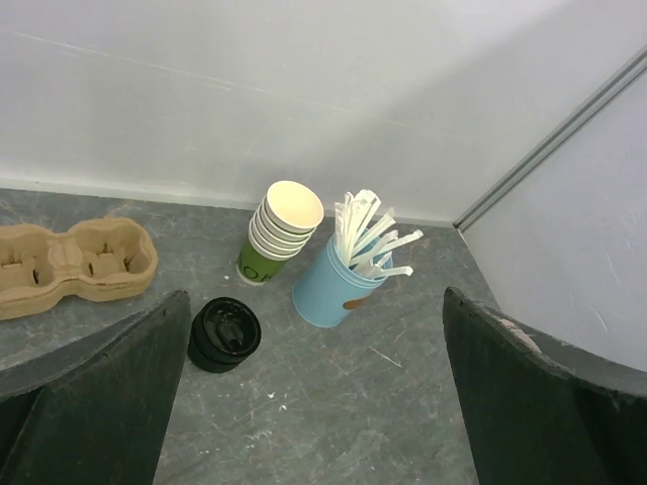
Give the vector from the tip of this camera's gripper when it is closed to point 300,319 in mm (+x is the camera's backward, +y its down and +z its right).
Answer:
(-588, 111, -36)

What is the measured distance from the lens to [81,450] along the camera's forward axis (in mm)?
80

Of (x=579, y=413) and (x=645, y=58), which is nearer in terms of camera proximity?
(x=579, y=413)

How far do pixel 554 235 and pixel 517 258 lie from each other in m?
0.101

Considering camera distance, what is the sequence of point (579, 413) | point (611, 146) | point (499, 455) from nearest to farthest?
point (579, 413) → point (499, 455) → point (611, 146)

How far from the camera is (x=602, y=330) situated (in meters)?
0.852

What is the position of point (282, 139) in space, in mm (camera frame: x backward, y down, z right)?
(-756, -177, -71)

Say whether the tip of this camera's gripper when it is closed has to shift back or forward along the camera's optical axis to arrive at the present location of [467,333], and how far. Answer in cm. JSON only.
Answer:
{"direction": "back", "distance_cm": 2.6}

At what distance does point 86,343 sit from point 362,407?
0.652 metres

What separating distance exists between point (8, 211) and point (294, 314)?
452mm

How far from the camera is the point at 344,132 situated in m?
0.785

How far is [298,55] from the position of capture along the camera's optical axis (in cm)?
63.3

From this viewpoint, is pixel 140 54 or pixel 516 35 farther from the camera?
pixel 516 35

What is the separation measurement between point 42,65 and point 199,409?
48.4cm

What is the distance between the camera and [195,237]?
738 millimetres

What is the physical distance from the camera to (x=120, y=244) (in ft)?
2.017

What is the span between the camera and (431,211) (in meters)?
1.082

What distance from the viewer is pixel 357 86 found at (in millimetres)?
707

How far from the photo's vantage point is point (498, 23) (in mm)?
684

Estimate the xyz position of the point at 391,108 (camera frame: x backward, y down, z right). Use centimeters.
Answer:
(-76.7, -23.5, 11.9)

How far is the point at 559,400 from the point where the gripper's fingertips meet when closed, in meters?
0.086

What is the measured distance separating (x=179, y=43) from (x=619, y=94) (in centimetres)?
81.7

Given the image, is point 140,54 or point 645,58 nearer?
point 140,54

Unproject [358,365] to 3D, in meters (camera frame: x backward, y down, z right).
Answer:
(-0.736, 0.207, 0.059)

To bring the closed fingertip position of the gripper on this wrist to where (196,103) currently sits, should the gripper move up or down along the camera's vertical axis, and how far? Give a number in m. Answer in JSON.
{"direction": "up", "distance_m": 0.227}

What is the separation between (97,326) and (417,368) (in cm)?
52.9

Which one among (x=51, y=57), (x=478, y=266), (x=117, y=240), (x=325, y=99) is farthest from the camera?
(x=478, y=266)
